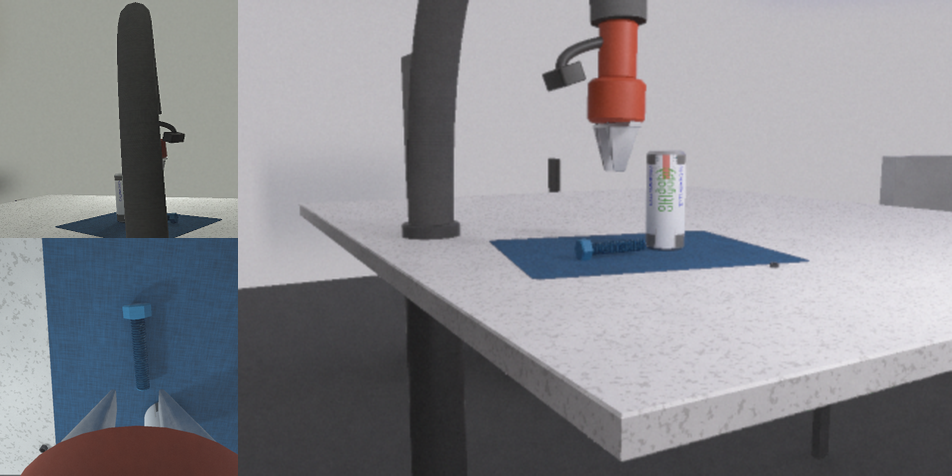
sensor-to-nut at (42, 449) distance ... 28.2 cm.
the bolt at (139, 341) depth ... 19.5 cm.
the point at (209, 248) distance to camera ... 17.8 cm.
